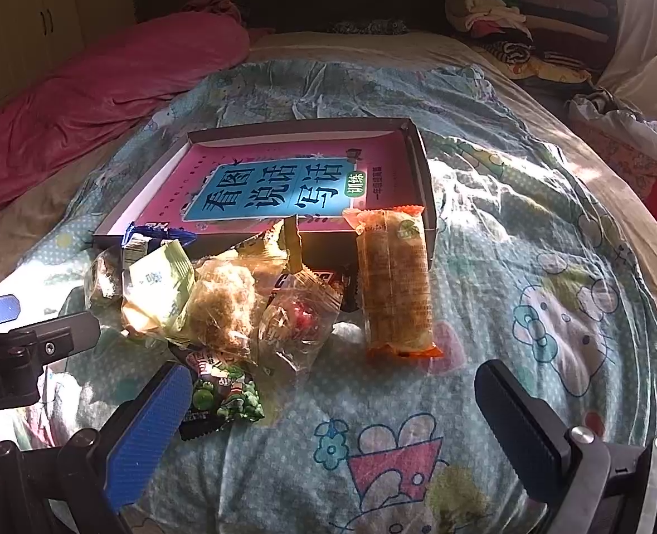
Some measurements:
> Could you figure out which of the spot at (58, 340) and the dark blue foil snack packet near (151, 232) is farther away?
The dark blue foil snack packet near (151, 232)
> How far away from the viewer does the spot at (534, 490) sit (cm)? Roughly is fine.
6 centimetres
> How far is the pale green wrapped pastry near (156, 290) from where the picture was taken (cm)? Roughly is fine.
21 centimetres
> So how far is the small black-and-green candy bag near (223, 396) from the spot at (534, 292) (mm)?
233 millimetres
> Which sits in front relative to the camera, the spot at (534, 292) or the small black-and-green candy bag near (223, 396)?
The small black-and-green candy bag near (223, 396)
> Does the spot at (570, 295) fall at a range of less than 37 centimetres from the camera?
Yes
